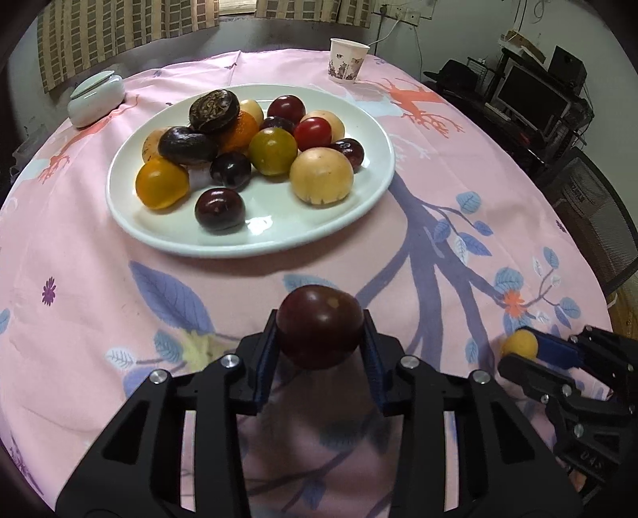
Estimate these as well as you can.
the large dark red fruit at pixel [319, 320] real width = 0.036 m
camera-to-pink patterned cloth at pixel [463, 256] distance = 0.175 m
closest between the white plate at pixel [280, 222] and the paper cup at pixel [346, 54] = the white plate
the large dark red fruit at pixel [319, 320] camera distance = 0.093 m
